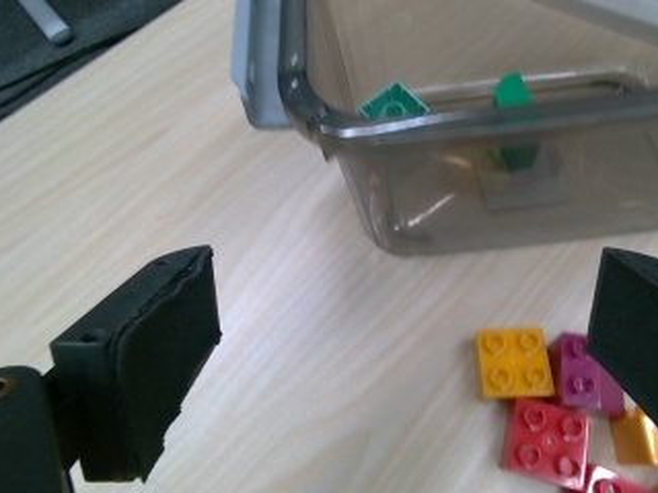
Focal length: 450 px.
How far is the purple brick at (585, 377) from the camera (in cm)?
18.8
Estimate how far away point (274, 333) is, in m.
0.25
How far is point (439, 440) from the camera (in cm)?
21.5
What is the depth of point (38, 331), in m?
0.26
